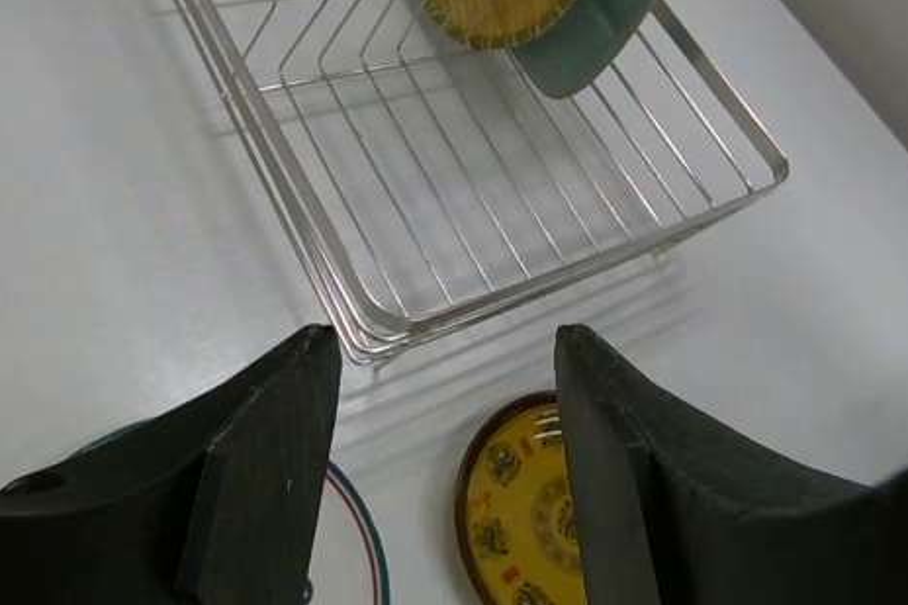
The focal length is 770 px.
Input: gripper too close to the rack at (443, 194). which way should it move sideways, left or right?
Output: right
Input: Picture the gripper moving 20 inches forward the way it points: would its fingertips end up short of the rack at (443, 194)? Return a boolean.
Output: false
